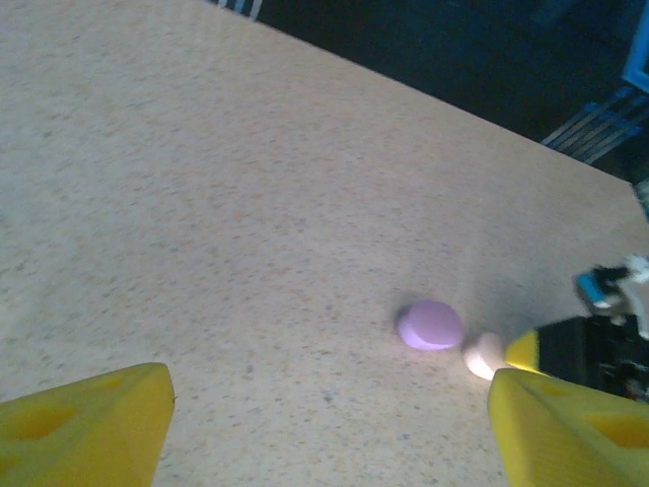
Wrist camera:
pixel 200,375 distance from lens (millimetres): 267
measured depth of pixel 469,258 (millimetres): 442
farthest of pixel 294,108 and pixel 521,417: pixel 294,108
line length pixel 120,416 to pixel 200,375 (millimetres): 211
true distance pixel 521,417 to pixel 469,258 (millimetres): 387
